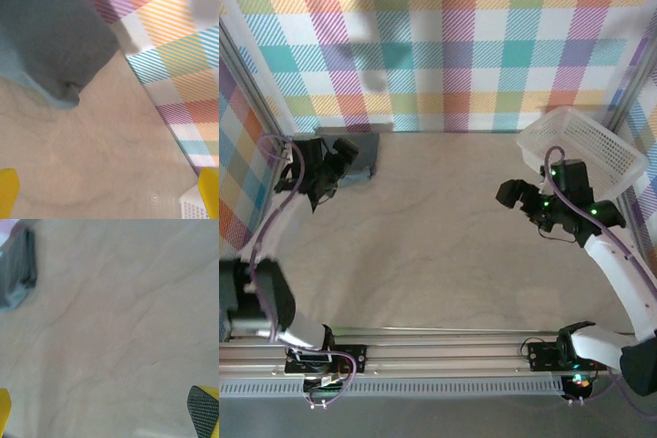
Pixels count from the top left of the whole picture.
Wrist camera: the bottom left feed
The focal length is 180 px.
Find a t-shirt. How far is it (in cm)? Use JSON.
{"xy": [16, 269], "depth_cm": 55.6}
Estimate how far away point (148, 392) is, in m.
0.314
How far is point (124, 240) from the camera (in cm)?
35.9
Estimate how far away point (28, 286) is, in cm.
55.3
